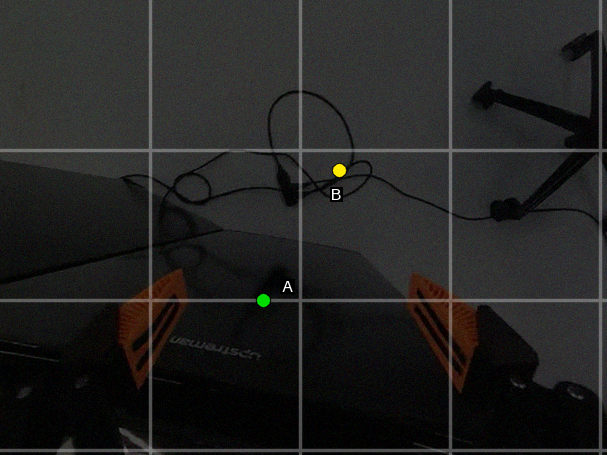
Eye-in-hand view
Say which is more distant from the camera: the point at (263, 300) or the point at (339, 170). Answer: point at (339, 170)
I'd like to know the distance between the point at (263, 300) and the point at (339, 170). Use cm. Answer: 70.5
